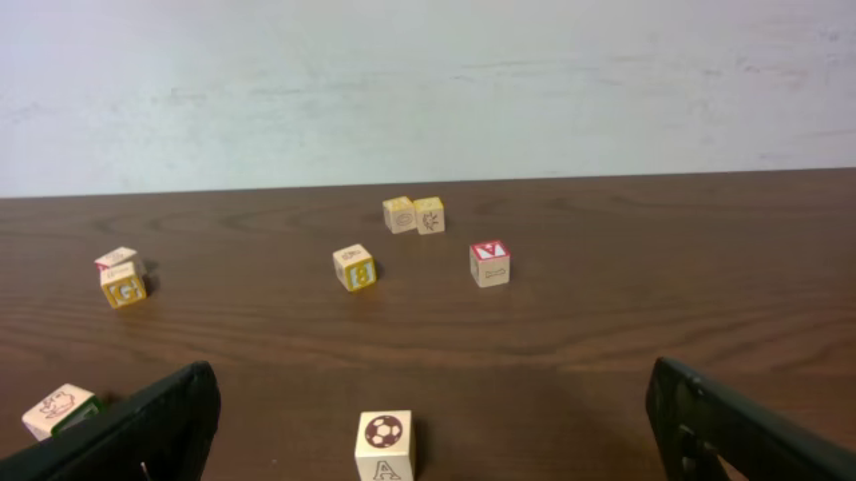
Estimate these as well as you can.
The distance separating the white-faced block near (x=384, y=454) and the pale block near (x=488, y=253) is roughly 202 mm.
To fit around the pale block near (x=488, y=253), the fingers should spread 34 mm.
In this image, the depth of the white-faced block near (x=384, y=454) is roughly 232 mm.
